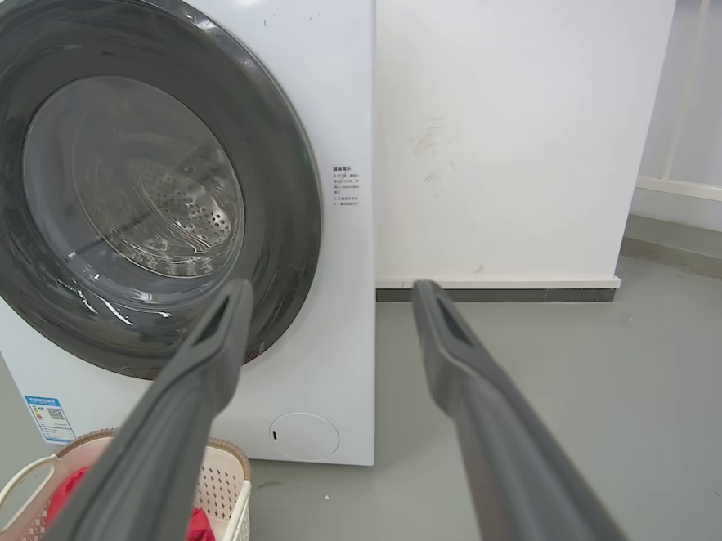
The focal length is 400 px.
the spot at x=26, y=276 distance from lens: 0.512m
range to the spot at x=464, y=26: 0.919m
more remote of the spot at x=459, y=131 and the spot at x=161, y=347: The spot at x=459, y=131
